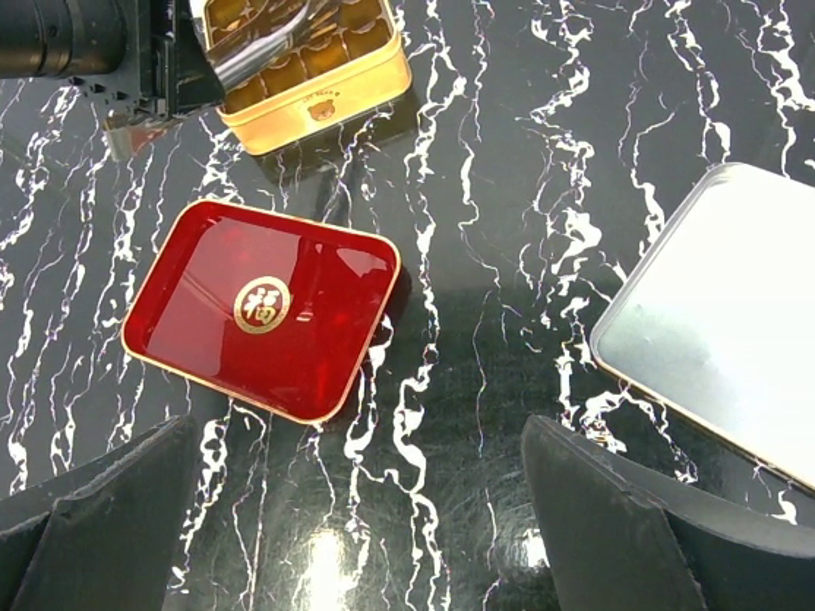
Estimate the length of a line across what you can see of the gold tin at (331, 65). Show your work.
Actual size ≈ 17.8 cm
Edges: (221, 117), (400, 34)
Size in the image = √((400 − 221)² + (117 − 34)²) = 197 px
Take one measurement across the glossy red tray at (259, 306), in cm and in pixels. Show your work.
Actual size ≈ 16.7 cm
Edges: (223, 391), (294, 217)
Size in the image = √((294 − 223)² + (391 − 217)²) = 188 px
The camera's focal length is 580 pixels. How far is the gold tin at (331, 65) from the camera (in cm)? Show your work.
Distance from the camera = focal length × actual size / size in the image = 580 × 17.8 / 197 = 52.4 cm
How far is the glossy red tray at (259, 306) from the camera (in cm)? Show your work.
Distance from the camera = focal length × actual size / size in the image = 580 × 16.7 / 188 = 51.5 cm
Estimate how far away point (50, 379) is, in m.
0.57
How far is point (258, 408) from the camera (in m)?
0.49
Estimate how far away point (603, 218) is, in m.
0.45
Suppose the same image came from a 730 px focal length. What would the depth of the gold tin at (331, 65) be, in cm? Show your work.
Distance from the camera = focal length × actual size / size in the image = 730 × 17.8 / 197 = 66.0 cm
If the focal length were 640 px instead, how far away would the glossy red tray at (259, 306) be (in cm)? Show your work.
Distance from the camera = focal length × actual size / size in the image = 640 × 16.7 / 188 = 56.9 cm
